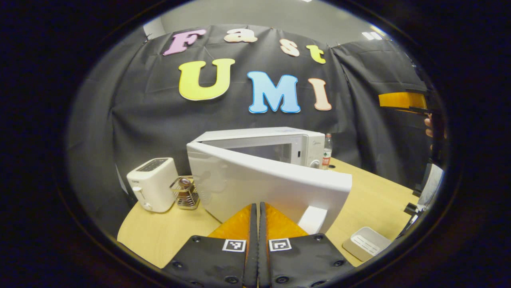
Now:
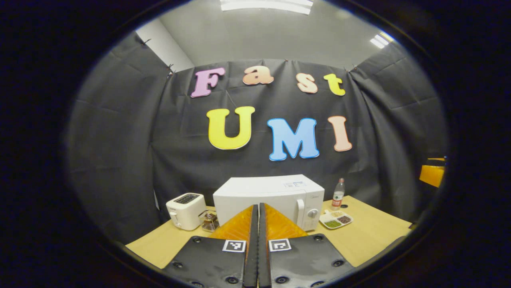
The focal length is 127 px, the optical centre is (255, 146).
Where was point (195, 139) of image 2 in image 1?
[163, 93]
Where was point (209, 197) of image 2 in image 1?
[181, 161]
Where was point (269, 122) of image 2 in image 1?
[249, 74]
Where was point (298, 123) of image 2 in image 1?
[279, 78]
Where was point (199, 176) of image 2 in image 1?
[166, 136]
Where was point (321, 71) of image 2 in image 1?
[304, 41]
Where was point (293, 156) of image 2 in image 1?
[274, 109]
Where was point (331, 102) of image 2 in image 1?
[312, 67]
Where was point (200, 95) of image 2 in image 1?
[174, 52]
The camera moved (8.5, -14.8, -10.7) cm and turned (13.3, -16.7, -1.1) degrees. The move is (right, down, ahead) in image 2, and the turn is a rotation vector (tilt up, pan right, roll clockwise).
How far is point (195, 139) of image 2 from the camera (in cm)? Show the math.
In image 1: (163, 93)
Lens distortion: too large to triangulate
Depth ≈ 82.7 cm
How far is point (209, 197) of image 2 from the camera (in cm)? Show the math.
In image 1: (181, 161)
Lens distortion: too large to triangulate
Depth ≈ 79.3 cm
